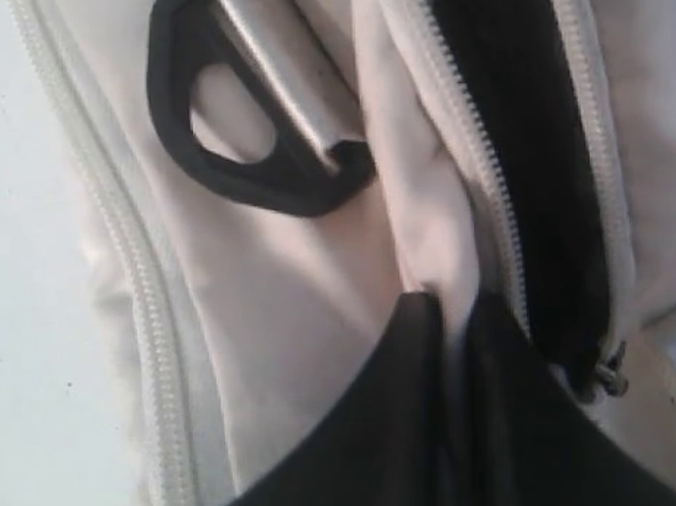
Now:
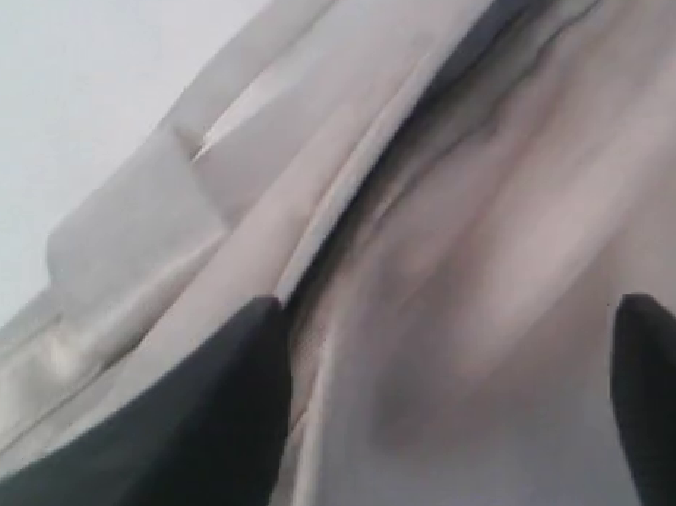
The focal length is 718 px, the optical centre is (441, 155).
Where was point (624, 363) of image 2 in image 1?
on the gripper
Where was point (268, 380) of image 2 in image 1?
on the gripper
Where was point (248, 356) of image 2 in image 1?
on the gripper
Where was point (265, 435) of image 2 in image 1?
on the gripper
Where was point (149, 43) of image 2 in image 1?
out of view
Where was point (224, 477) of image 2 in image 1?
on the gripper
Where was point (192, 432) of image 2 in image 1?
on the gripper
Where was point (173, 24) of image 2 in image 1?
out of view
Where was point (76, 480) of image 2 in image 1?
on the gripper
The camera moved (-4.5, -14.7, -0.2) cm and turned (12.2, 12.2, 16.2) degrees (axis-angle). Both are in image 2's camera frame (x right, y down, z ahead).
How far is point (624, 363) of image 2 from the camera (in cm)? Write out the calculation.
Match in image 1: it moves with the camera, so can't triangulate
Estimated depth ≈ 11.4 cm
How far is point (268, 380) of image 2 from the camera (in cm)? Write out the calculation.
Match in image 1: it moves with the camera, so can't triangulate
Estimated depth ≈ 10.5 cm
